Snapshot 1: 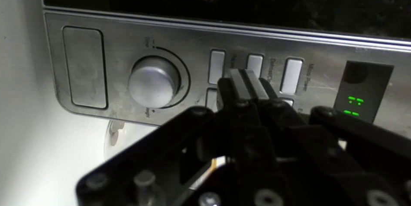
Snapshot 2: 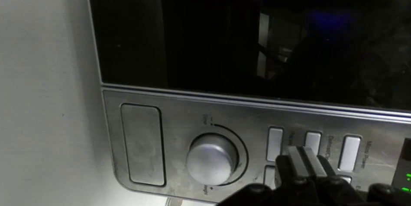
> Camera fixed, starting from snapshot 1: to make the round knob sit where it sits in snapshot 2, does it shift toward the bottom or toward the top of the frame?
toward the bottom
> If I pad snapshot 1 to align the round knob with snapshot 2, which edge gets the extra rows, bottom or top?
top
